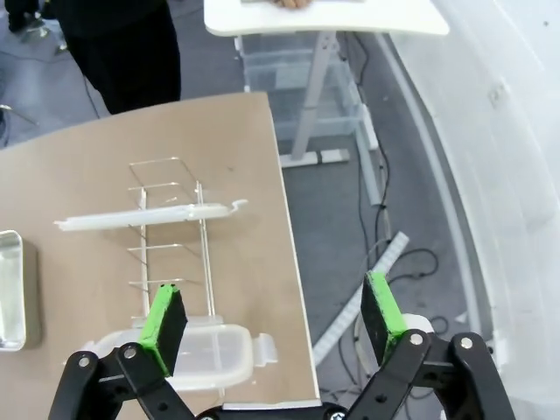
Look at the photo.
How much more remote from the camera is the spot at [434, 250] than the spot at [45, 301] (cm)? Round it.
Roughly 111 cm farther from the camera.

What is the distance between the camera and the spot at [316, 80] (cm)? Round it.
It's about 102 cm away.

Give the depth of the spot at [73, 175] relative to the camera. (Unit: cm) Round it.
Estimated at 46 cm.

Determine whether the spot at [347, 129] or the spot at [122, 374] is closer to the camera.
Going with the spot at [122, 374].

